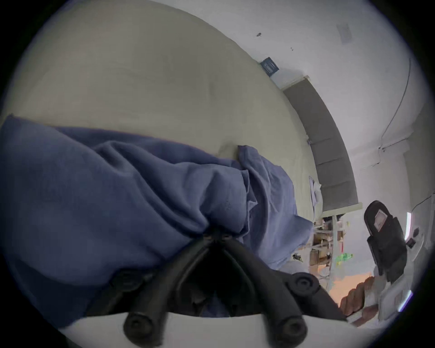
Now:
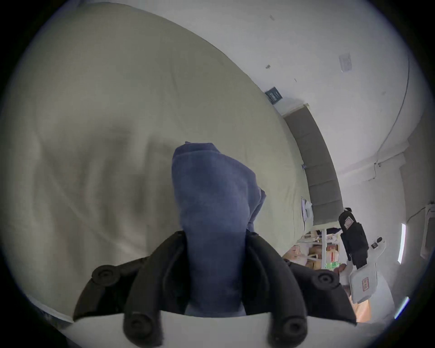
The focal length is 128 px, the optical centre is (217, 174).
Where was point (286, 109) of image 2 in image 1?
[285, 82]
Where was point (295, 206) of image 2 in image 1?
[303, 185]
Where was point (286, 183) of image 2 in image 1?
[291, 153]
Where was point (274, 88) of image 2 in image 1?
[268, 58]
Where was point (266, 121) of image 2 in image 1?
[258, 79]
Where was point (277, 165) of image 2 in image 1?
[277, 127]
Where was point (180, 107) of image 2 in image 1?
out of view
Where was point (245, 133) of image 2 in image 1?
[218, 68]
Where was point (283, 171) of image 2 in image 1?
[286, 137]
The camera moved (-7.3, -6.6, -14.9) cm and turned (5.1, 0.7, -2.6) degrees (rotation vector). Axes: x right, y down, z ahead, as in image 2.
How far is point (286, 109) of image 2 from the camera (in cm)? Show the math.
Match in image 1: (285, 82)
Lens distortion: too large to triangulate
Depth: about 117.4 cm
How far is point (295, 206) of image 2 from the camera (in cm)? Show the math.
Match in image 1: (303, 185)
Lens distortion: too large to triangulate
Depth: about 56.9 cm
